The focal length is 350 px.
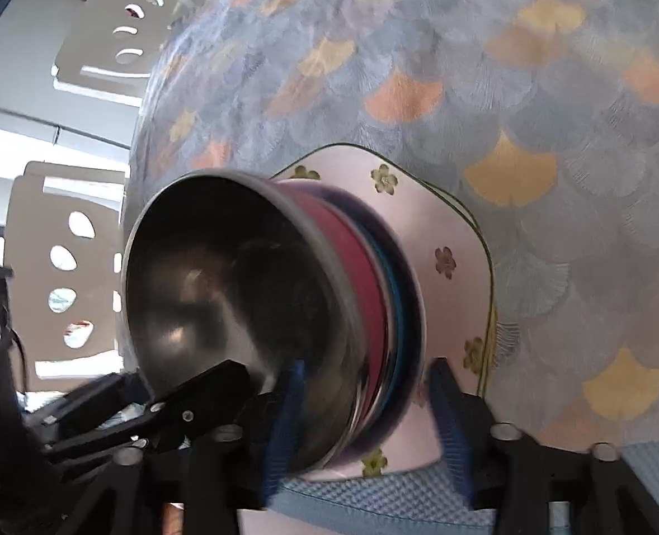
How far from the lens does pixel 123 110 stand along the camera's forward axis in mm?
515

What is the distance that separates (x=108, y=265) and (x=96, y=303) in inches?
2.53

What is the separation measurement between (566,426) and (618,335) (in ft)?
0.200

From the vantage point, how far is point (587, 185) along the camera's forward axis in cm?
15.6

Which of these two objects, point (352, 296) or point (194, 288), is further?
point (194, 288)

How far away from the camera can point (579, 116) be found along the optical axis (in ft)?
0.518

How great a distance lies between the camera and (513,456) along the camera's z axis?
6.3 cm

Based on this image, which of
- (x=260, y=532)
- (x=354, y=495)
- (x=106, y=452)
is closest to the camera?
(x=106, y=452)

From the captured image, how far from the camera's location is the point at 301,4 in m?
0.283

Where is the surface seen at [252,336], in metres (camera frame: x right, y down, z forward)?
(-0.038, 0.034, 0.164)

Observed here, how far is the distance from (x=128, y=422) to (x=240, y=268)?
0.088m

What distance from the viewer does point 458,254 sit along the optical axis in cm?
15.0

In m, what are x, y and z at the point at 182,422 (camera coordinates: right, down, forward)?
(-0.062, 0.063, 0.123)

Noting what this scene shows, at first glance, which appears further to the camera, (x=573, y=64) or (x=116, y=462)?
(x=573, y=64)

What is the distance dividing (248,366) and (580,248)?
0.625 ft

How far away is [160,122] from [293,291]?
14.39 inches

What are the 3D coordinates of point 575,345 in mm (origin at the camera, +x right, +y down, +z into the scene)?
(137, 43, 154)

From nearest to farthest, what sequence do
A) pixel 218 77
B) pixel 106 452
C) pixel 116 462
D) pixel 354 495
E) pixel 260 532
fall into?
pixel 116 462
pixel 106 452
pixel 354 495
pixel 260 532
pixel 218 77

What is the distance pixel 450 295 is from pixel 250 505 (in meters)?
0.123

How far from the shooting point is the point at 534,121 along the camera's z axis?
0.173m

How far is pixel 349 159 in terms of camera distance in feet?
0.595

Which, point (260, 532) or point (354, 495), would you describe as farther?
point (260, 532)

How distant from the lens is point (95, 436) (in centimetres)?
10.0
